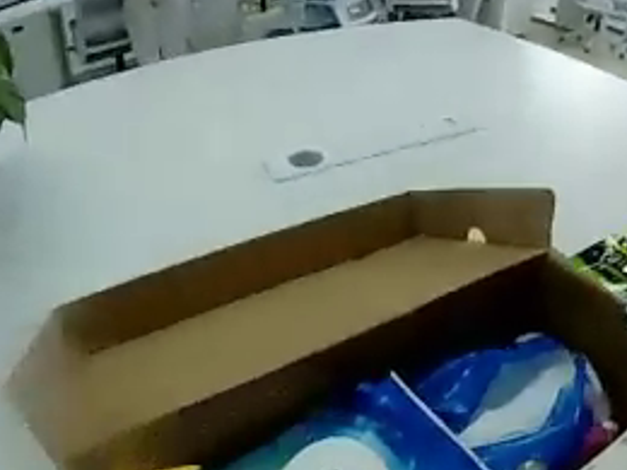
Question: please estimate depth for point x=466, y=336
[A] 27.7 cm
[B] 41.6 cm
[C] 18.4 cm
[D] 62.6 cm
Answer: A

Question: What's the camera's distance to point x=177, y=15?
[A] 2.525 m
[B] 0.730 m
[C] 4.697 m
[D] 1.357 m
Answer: A

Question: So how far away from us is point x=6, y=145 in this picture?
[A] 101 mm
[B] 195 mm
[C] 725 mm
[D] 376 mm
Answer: C

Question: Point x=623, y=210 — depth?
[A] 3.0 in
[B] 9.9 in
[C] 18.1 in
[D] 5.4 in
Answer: C

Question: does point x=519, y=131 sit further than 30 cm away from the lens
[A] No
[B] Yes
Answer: B

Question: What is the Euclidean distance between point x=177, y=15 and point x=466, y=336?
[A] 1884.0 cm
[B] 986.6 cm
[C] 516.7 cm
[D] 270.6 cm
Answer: D

